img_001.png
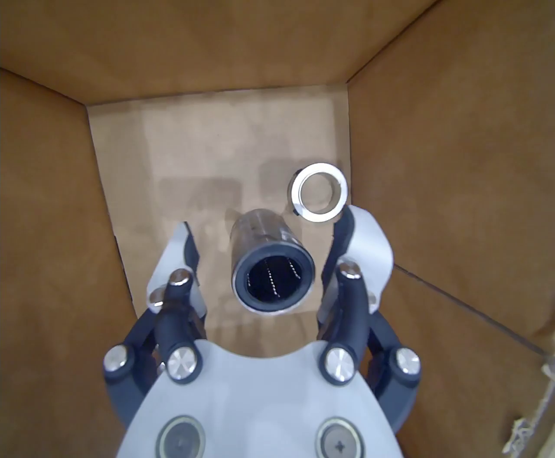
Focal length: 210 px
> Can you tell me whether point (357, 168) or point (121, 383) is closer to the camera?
point (121, 383)
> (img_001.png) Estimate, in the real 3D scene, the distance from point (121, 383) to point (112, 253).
about 14.8cm
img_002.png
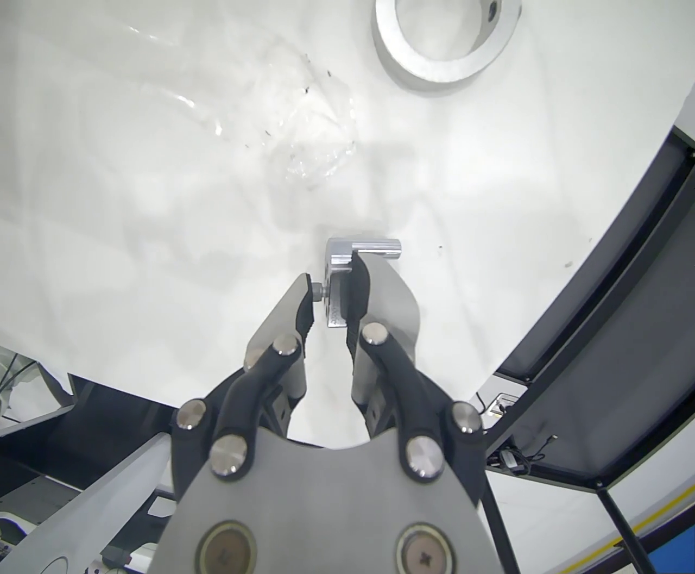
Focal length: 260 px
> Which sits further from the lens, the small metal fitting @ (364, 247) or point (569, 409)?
point (569, 409)
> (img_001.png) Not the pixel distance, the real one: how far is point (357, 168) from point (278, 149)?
about 7.2cm
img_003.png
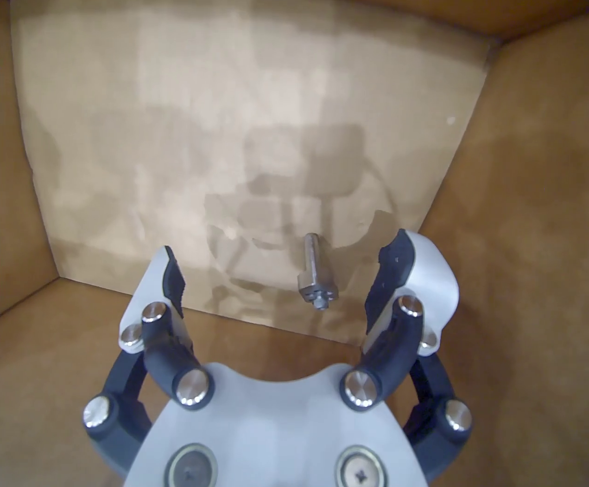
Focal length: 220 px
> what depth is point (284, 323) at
about 19.4cm
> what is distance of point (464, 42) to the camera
about 9.9cm
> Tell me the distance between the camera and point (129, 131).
about 12.9cm
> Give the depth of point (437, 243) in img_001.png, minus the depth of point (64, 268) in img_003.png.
-7.9cm
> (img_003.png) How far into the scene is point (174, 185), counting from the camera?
about 14.4cm
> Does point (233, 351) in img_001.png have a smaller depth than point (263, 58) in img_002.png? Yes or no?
no
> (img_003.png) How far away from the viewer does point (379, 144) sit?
about 12.5cm
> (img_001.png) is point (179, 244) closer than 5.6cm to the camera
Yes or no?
no
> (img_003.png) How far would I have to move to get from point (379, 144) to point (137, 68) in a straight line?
about 14.7cm
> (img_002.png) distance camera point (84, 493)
about 30.8cm
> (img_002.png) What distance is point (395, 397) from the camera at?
about 7.0cm
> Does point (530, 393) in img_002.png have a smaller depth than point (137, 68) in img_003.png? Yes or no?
no
